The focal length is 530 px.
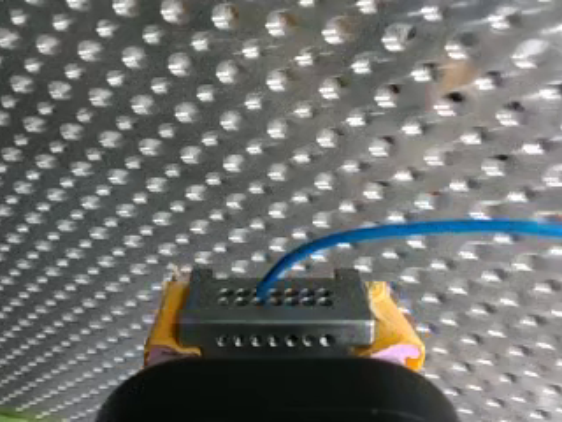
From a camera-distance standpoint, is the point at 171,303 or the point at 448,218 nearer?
the point at 171,303

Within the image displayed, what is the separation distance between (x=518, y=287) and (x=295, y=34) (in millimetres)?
134

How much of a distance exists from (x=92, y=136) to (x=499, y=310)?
0.639 feet

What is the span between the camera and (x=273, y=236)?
0.24 meters

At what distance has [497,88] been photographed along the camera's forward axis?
0.18 metres

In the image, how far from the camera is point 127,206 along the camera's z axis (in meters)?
0.26

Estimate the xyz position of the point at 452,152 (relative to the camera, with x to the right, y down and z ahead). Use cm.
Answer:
(6.1, -2.1, 19.3)

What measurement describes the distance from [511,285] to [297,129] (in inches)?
4.26

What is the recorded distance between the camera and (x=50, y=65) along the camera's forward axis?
0.735 ft

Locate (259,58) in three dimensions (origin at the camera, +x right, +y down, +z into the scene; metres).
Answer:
(-0.008, -0.055, 0.194)

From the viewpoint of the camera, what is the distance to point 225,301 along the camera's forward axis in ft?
0.38

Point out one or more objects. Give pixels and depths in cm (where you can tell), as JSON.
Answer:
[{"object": "dark block", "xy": [278, 310], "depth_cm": 11.2}, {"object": "thin blue cable", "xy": [453, 231]}]

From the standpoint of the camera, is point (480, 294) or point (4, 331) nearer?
point (480, 294)

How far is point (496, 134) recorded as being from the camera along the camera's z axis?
0.605ft

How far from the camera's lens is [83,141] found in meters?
0.24

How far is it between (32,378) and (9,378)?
26 mm

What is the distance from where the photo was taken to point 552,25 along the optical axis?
0.527 feet
